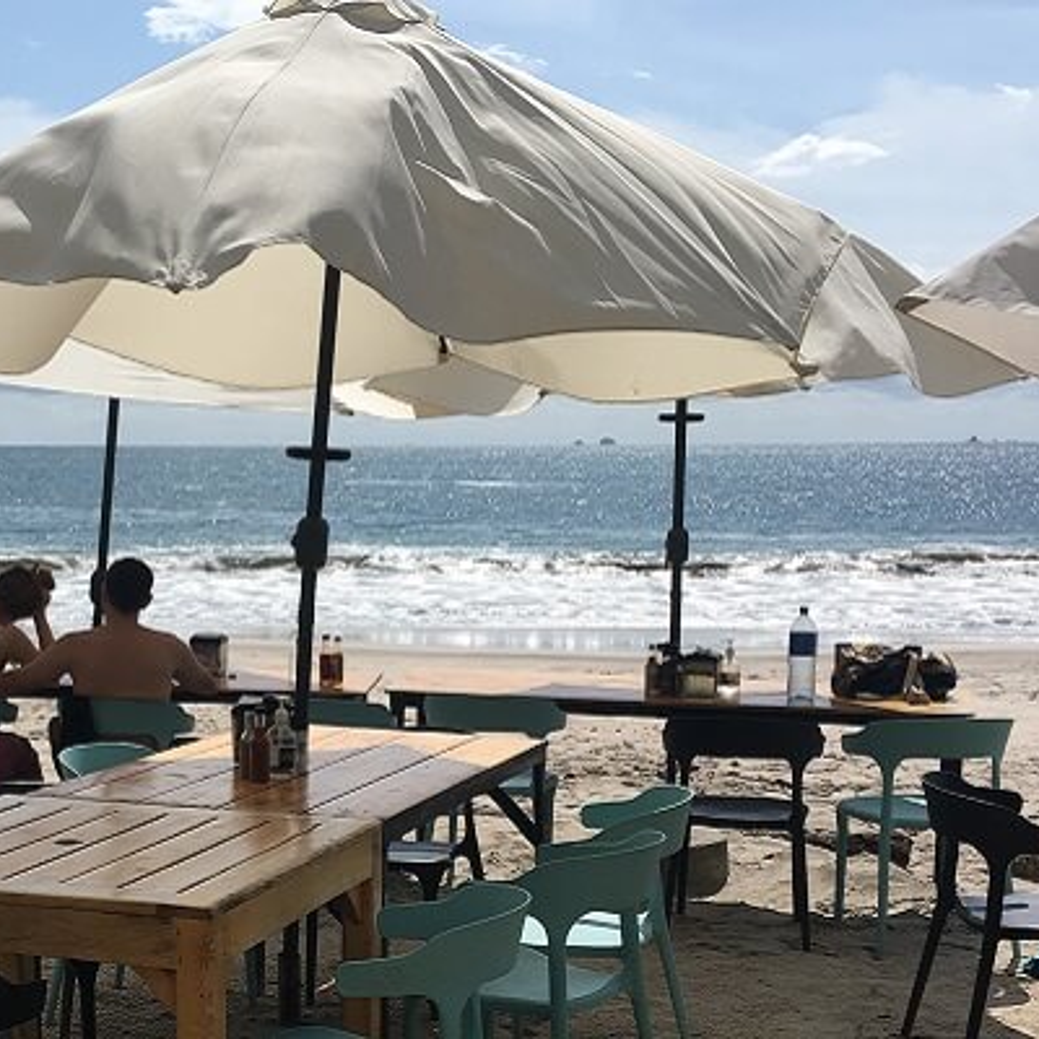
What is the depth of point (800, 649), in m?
6.77
